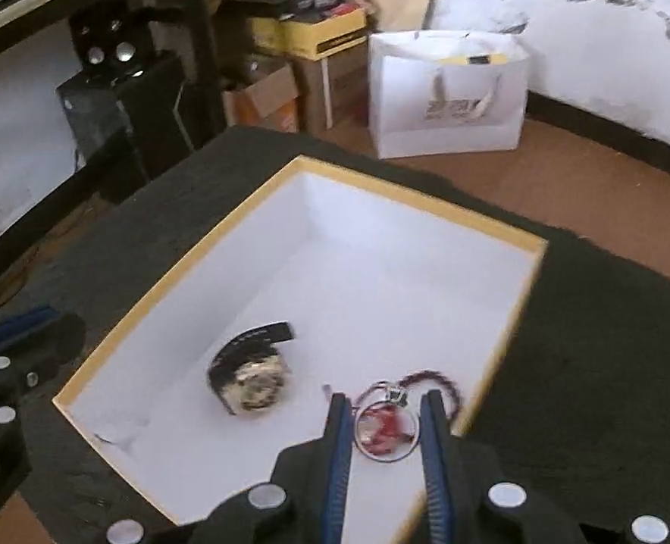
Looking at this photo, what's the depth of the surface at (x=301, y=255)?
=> 49.0 centimeters
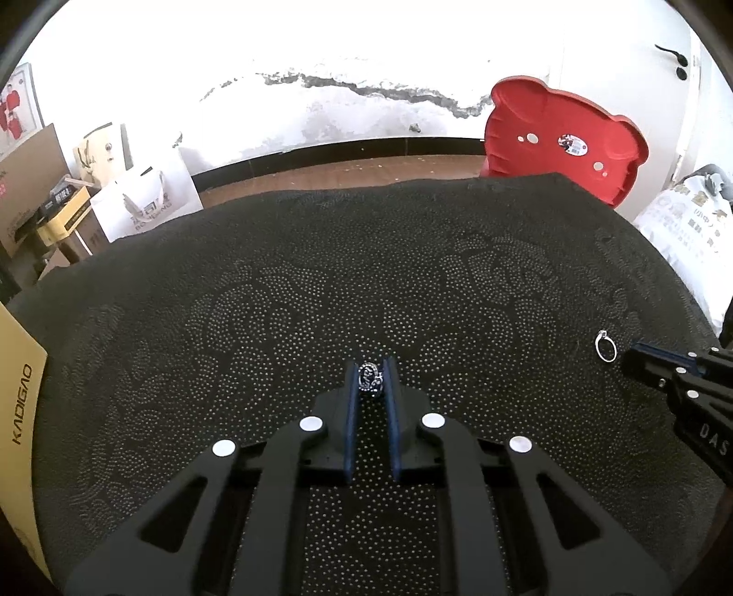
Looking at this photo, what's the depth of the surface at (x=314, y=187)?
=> 113.4 centimeters
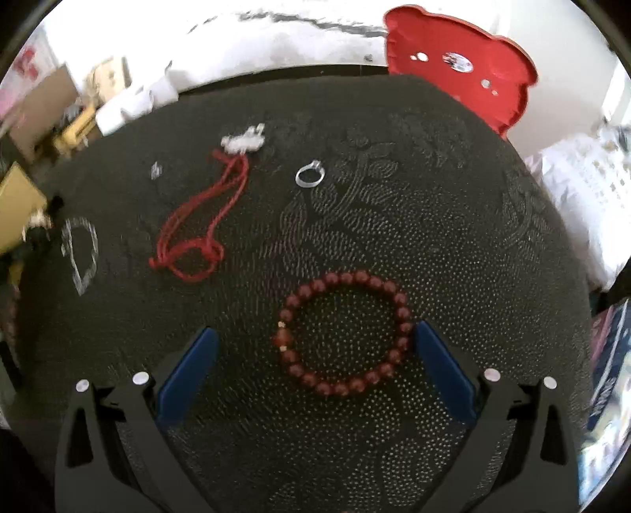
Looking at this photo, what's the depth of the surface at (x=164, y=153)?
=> 19.2 centimeters
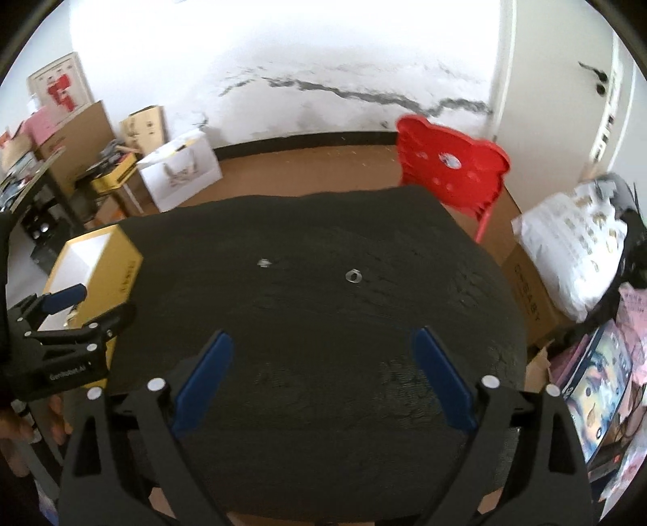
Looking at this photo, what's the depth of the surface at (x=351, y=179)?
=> 129.8 centimeters
